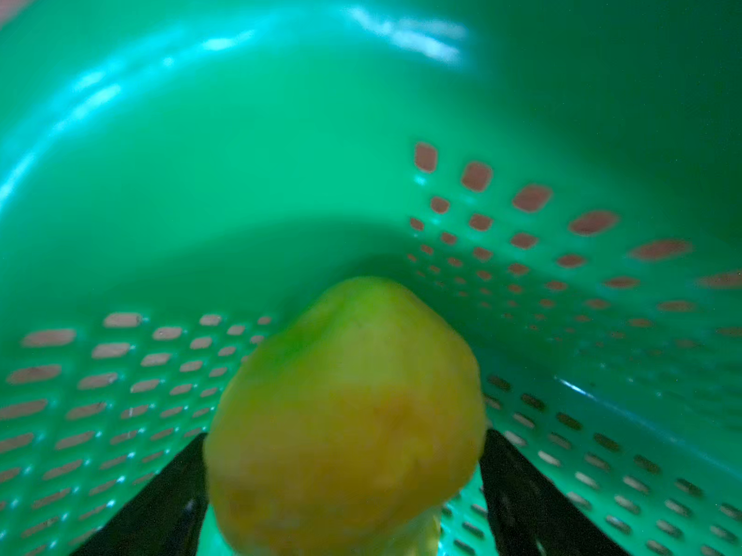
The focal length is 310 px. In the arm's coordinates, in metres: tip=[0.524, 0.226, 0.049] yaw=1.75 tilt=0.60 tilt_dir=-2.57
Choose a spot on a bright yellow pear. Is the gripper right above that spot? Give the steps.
Bright yellow pear: at (344, 441)
Where the gripper would land: (351, 448)
Error right in the image ~ 0.005 m, ignoring height (the point only appears left of the landing spot because of the viewpoint)
Error up in the image ~ 0.013 m
Image right, in the arm's axes = (cos(yaw), sin(yaw)) = (cos(1.75), sin(1.75)) = (-0.178, 0.984)
Image up, in the arm's axes = (-sin(yaw), cos(yaw)) = (-0.984, -0.178)
Move = error right * image right + error up * image up = 0.005 * (-0.178, 0.984) + 0.013 * (-0.984, -0.178) = (-0.014, 0.003) m
New position = tip + move = (0.524, 0.226) + (-0.014, 0.003) = (0.510, 0.229) m
Distance to move = sqrt((-0.014)**2 + 0.003**2) = 0.014 m
Lined up (within 0.02 m)? 0.014 < 0.02, so yes
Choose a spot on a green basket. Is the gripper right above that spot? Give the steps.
Green basket: at (174, 161)
Where the gripper would land: (351, 448)
Error right in the image ~ -0.015 m
Error up in the image ~ 0.063 m
Image right, in the arm's axes = (cos(yaw), sin(yaw)) = (cos(1.75), sin(1.75)) = (-0.178, 0.984)
Image up, in the arm's axes = (-sin(yaw), cos(yaw)) = (-0.984, -0.178)
Move = error right * image right + error up * image up = -0.015 * (-0.178, 0.984) + 0.063 * (-0.984, -0.178) = (-0.059, -0.026) m
New position = tip + move = (0.524, 0.226) + (-0.059, -0.026) = (0.465, 0.200) m
Distance to move = sqrt((-0.059)**2 + (-0.026)**2) = 0.064 m
Lined up (within 0.02 m)? 0.064 >= 0.02, so no
